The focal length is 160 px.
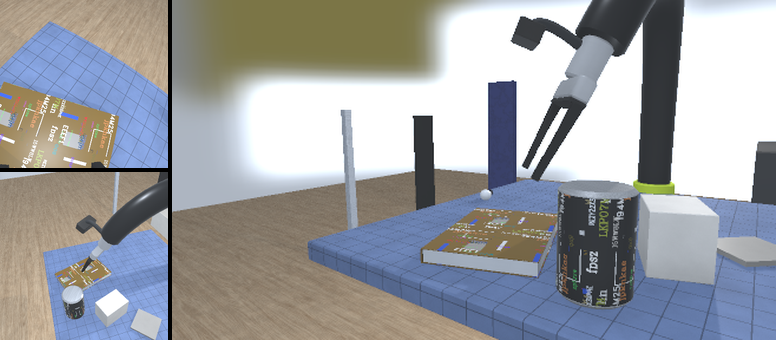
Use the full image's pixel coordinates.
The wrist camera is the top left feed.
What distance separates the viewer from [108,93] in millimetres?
313

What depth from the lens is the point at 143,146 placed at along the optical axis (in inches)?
11.01

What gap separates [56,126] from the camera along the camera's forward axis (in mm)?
244

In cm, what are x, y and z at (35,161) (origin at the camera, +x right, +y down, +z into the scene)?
(-6.9, 11.5, 21.2)

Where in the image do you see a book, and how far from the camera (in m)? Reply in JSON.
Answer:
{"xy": [47, 140], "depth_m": 0.231}

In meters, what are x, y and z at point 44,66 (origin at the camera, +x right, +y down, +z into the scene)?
(-0.076, -0.034, 0.310)

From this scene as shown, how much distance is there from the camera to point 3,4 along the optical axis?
1.451 meters

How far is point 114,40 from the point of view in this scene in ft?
4.844

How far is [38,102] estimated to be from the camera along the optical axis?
0.255m

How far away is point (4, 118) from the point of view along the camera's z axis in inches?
9.04

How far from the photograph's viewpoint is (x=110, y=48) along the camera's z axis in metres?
1.418
